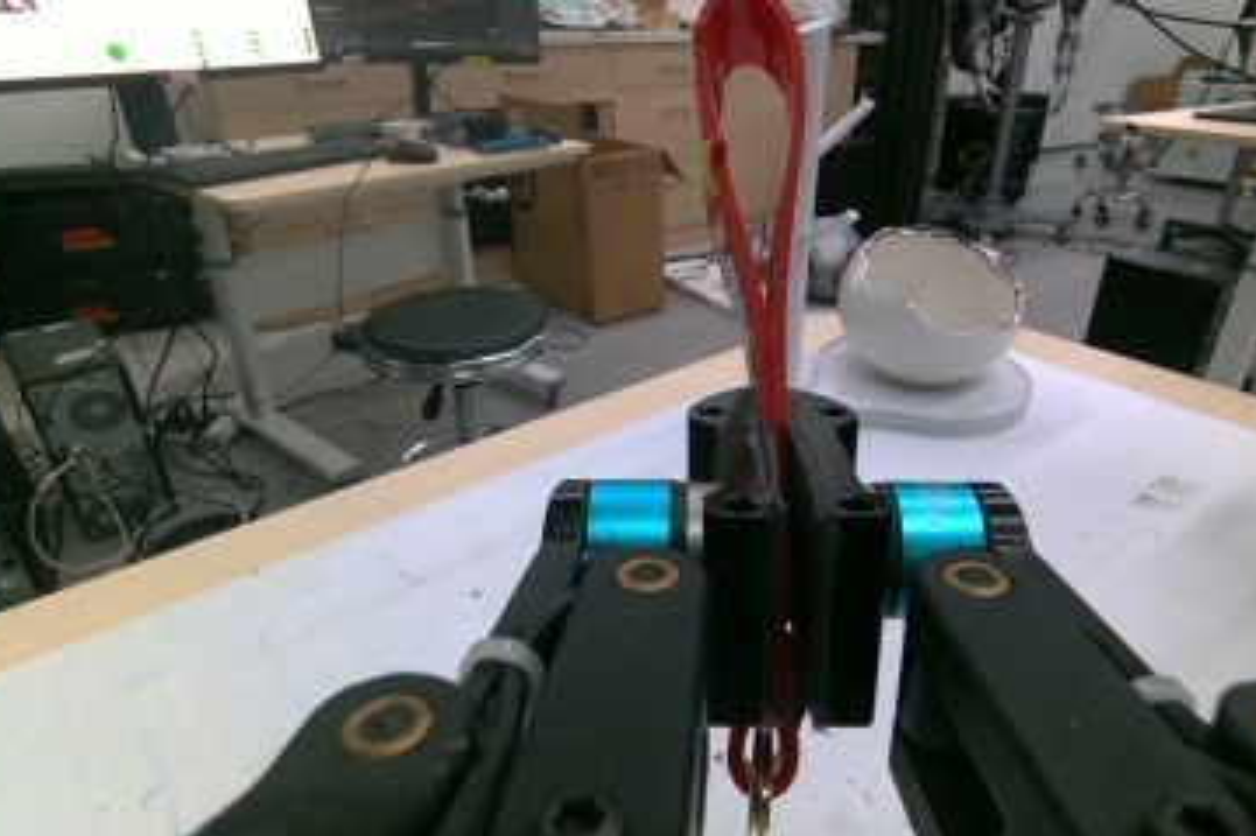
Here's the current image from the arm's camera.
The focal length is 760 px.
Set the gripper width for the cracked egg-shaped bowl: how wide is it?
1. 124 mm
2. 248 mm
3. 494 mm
1
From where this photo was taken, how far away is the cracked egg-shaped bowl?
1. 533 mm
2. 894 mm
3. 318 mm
1
